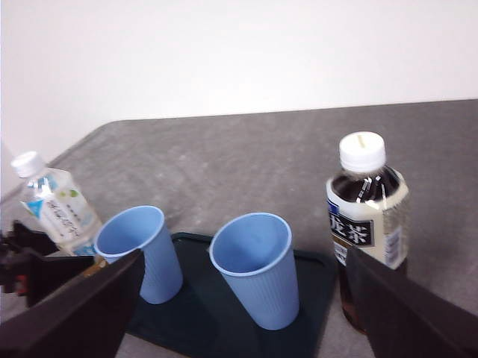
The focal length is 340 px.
### Is the dark bottle at pixel (366, 232) positioned to the left or right of the gripper in this frame?
Right.

### What's the range from the camera to the dark bottle at pixel (366, 232) in centimetres?
25.0 cm.

### Does the pale bottle at pixel (56, 209) lie on the left-hand or right-hand side of the gripper?
Left.

